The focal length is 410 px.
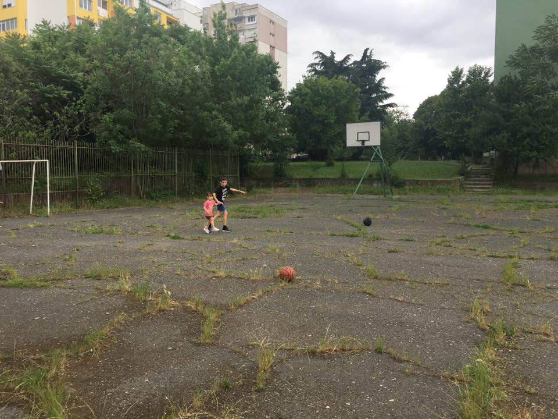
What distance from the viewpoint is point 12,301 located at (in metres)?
4.52

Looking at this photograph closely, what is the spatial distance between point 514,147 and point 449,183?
14.4 ft

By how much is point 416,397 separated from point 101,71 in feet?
57.2

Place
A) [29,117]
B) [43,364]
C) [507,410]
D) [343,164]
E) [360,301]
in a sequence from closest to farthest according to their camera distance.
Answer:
1. [507,410]
2. [43,364]
3. [360,301]
4. [29,117]
5. [343,164]

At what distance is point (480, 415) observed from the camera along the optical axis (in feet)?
7.86

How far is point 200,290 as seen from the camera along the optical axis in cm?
499

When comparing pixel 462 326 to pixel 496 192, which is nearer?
pixel 462 326

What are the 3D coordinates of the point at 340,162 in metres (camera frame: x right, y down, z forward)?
(5.20, -3.96, 34.81)

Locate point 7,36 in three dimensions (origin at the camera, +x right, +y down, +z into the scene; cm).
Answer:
(-1319, -838, 1998)

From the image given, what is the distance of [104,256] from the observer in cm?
690

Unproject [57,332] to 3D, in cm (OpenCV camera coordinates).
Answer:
(-199, 111, 370)

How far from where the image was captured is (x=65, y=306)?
438cm

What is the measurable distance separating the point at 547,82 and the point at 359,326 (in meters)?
30.1

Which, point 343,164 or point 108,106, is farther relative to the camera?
point 343,164

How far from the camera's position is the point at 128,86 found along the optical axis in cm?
1688

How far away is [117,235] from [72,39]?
55.6ft

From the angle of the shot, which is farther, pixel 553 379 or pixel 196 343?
pixel 196 343

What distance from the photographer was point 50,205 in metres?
14.4

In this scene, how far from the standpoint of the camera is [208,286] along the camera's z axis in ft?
17.0

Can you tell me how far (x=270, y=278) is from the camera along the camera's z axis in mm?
5520

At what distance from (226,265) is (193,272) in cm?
61

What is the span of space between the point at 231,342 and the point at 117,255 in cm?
427

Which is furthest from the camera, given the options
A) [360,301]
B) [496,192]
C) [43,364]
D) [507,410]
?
[496,192]
